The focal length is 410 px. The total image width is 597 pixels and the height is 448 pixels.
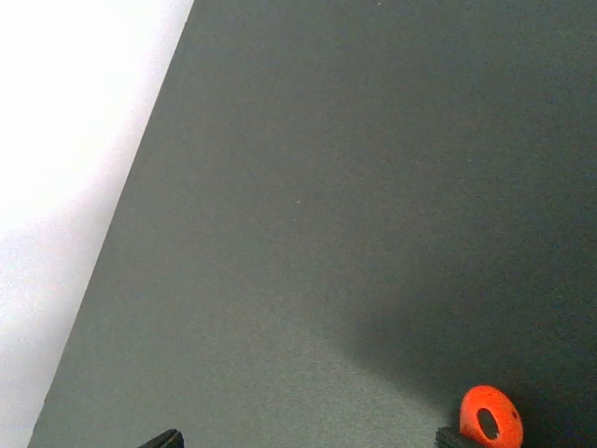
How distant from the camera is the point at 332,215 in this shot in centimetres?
15.4

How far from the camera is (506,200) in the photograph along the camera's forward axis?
11.2cm

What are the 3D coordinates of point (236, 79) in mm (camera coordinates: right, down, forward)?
(-34, -78, 219)

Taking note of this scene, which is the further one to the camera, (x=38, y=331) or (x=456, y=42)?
(x=38, y=331)

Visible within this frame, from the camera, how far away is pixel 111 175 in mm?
362

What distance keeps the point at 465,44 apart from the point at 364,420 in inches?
4.94

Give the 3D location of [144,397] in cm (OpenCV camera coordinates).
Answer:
(-8.4, 9.4, 21.8)

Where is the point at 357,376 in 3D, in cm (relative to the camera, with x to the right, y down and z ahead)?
(2.0, 5.0, 13.3)

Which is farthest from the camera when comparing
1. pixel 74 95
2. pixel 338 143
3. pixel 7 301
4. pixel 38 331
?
pixel 38 331

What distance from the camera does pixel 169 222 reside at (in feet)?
0.781

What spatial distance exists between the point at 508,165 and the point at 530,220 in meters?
0.017

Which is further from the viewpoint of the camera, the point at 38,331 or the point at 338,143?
the point at 38,331

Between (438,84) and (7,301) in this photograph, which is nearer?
(438,84)

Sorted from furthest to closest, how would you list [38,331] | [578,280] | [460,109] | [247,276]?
[38,331] → [247,276] → [460,109] → [578,280]

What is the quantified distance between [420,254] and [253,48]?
150 mm

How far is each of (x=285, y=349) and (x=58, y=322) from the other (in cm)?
32.0

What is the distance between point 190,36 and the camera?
26.9cm

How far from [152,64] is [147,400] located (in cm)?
27.2

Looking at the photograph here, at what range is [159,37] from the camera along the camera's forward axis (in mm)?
344

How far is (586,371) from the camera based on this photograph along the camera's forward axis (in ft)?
0.303

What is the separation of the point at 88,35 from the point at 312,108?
23.9 centimetres

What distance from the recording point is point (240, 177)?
198mm

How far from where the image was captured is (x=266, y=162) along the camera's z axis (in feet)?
0.613
